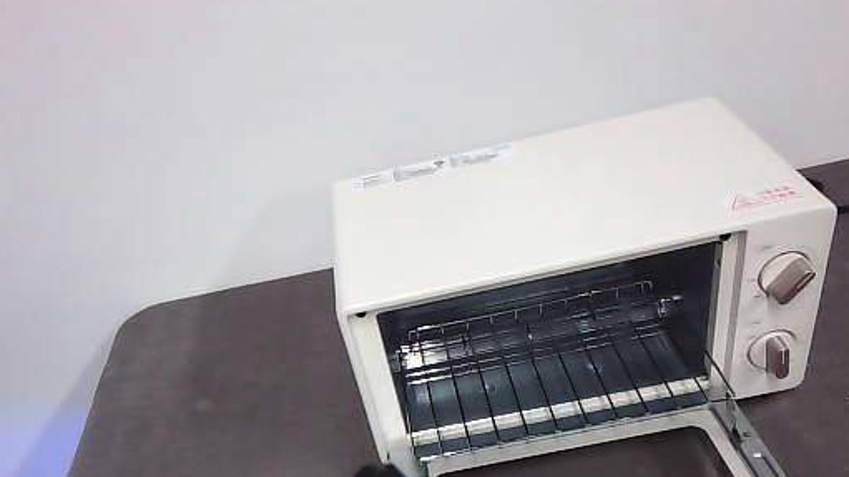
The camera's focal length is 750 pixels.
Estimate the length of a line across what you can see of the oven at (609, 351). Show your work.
Real span ≈ 35.5 cm
Opposite edges: (363, 397), (815, 314)
Apparent span = √((815 - 363)² + (397 - 314)²) = 460 px
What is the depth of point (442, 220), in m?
0.611
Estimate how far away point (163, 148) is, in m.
0.868
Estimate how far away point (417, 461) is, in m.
0.639
